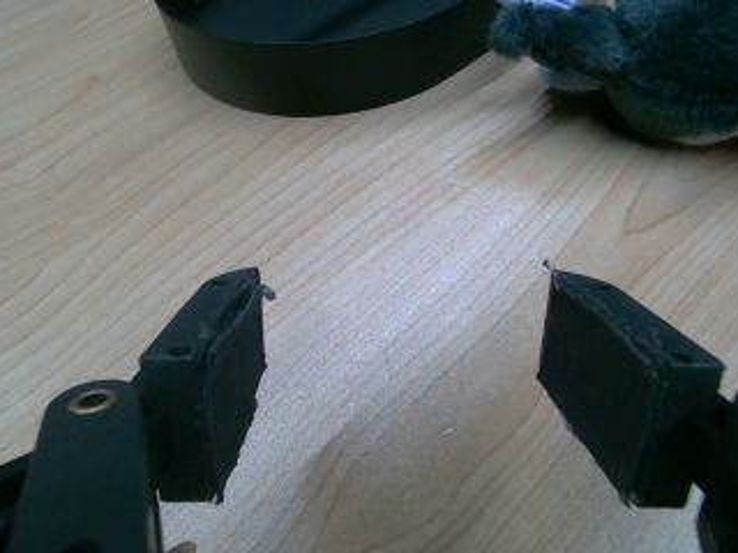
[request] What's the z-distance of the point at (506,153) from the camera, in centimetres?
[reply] approx. 17.6 centimetres
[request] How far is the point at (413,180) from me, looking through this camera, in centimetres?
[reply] approx. 17.2 centimetres
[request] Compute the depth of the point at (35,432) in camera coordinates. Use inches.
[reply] approx. 5.1 inches
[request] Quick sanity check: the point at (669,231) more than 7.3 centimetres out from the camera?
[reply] yes
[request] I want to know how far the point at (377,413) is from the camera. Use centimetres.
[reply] approx. 12.6 centimetres
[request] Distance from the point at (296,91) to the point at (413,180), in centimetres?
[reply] approx. 5.9 centimetres
